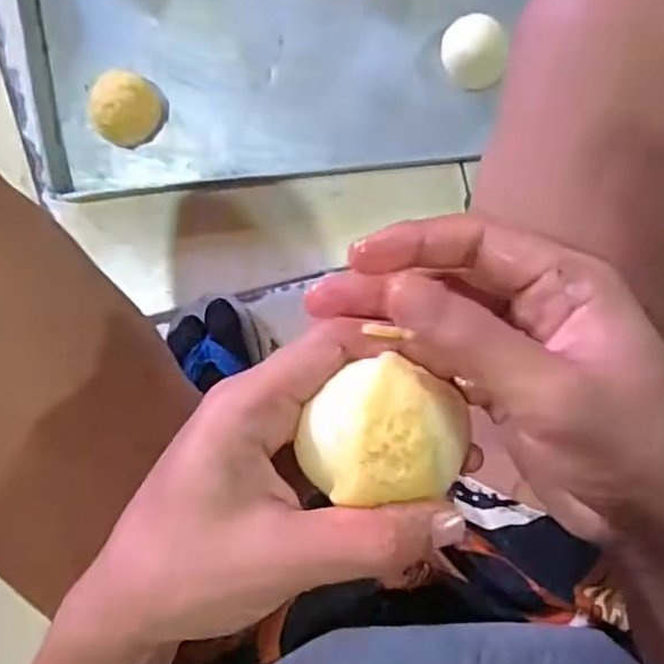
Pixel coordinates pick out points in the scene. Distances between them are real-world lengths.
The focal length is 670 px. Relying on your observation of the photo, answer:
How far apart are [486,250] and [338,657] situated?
206 mm

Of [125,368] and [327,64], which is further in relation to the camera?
[327,64]

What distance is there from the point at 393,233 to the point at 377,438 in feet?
0.21

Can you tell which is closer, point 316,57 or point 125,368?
point 125,368

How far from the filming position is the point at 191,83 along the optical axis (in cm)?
66.5

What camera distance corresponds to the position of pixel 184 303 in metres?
0.68

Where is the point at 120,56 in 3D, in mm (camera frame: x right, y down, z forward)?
(-199, -259, 661)

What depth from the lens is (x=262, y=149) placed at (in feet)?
2.20

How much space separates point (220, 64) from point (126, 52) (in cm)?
8.8

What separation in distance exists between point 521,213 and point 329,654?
0.22 metres

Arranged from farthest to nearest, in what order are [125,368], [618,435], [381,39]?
[381,39] > [125,368] > [618,435]

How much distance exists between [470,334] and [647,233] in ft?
0.48

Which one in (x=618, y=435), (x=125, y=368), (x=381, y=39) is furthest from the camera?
(x=381, y=39)

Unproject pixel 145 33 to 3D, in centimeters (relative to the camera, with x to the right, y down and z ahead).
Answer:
(-17.5, -28.1, 66.1)

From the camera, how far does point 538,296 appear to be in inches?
8.49

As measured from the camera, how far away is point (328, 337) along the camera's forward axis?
0.22 meters

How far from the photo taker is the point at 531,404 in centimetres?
19.1

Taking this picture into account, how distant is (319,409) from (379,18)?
0.55 metres

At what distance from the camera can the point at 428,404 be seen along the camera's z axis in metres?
0.21

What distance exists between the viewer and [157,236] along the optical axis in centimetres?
67.8

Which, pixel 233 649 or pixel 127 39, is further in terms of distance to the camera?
pixel 127 39

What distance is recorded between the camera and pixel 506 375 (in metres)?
0.19

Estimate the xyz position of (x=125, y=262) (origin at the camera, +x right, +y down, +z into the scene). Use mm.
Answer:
(-205, -67, 683)
